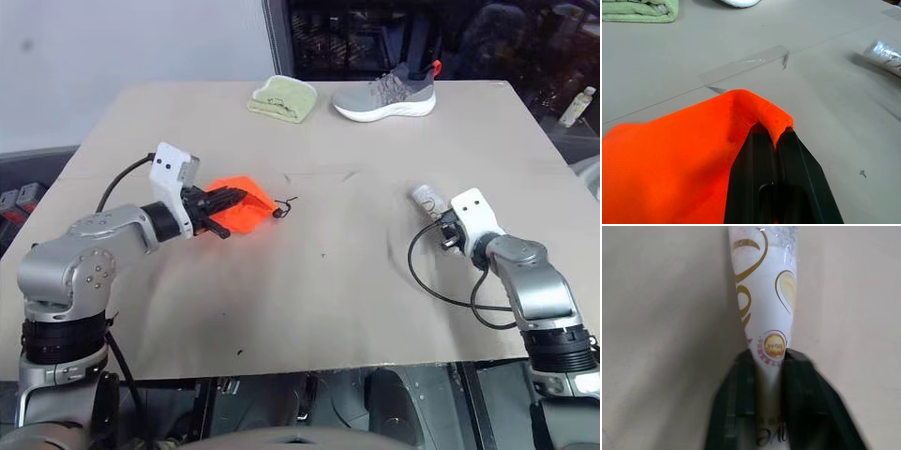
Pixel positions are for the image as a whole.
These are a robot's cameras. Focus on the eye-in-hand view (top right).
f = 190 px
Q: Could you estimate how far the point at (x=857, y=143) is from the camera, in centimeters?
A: 22.0 cm.
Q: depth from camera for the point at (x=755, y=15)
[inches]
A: 15.6 in.
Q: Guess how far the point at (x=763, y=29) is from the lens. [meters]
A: 0.364 m.
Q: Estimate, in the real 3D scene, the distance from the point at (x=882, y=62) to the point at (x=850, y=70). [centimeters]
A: 5.3 cm.
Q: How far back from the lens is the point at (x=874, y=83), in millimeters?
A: 298 mm.
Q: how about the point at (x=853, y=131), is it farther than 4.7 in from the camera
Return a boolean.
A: True
